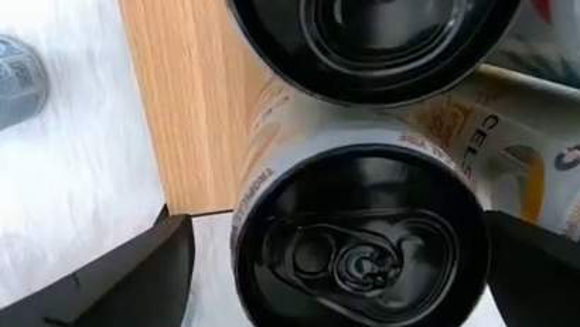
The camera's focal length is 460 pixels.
Using depth, how far is the surface at 58,79 from the light-brown wooden shelf at 174,65?
9.3 centimetres
which one is more distant the light-brown wooden shelf at 174,65 or the surface at 375,245
The light-brown wooden shelf at 174,65
Find the depth of the surface at 304,305.
10.0 centimetres
In this picture, how far from the camera is the surface at 575,251?
8.9 centimetres
What's the distance from my viewpoint to the surface at 429,20?
8.2 centimetres
Work out how far the surface at 58,79 is from the camera's viewpoint.
27.8 centimetres
